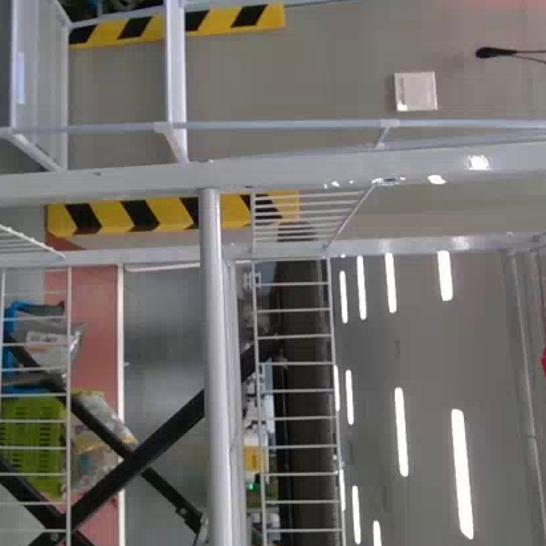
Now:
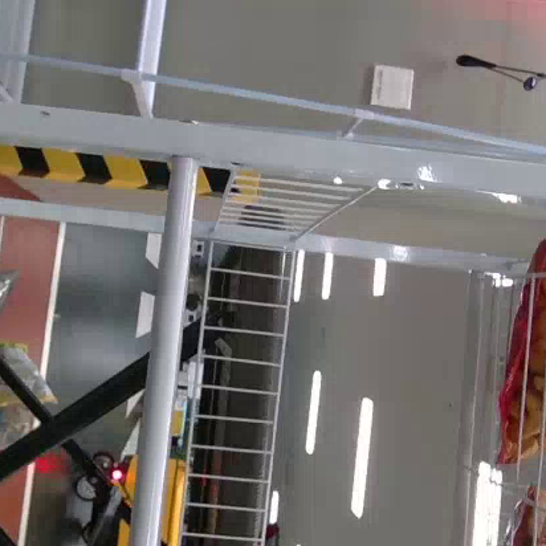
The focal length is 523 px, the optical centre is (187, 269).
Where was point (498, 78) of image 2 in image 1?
[521, 63]
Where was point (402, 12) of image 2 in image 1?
[412, 20]
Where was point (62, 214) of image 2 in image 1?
[118, 257]
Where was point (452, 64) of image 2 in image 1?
[472, 58]
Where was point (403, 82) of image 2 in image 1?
[426, 85]
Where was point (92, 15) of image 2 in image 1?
[119, 80]
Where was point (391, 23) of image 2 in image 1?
[403, 32]
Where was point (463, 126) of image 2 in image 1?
[495, 116]
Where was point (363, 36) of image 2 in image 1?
[378, 49]
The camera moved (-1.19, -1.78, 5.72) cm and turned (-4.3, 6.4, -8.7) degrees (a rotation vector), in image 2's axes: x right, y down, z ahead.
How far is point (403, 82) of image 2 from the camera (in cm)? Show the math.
Same point in image 1: (426, 85)
Lens distortion: small
Without the rotation = (426, 85) rotated by (4.3, -6.4, 8.7) degrees = (391, 83)
Disparity in x = 391 − 403 = -12 px
Pixels from centre = 391 − 187 = 204 px
Depth = (focal length × move right − pixels from centre × move ahead) ÷ disparity = (523 × (-1.19) − 204 × 5.72) ÷ (-12) = (-622.37 − 1166.88) ÷ (-12) = -1789.25 ÷ (-12) = 149.1 cm
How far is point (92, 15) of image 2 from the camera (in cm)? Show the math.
Same point in image 1: (119, 80)
Lens distortion: small
Without the rotation = (119, 80) rotated by (4.3, -6.4, 8.7) degrees = (90, 17)
Disparity in x = 90 − 92 = -2 px, too small to triangulate
Depth ≈ 156.1 cm
